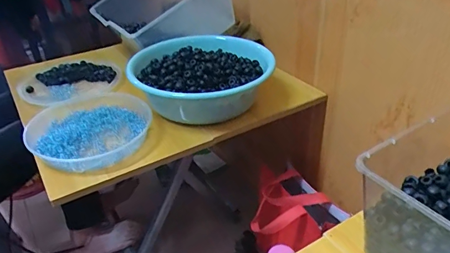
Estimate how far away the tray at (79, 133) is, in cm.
78.0
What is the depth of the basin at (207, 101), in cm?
81.0
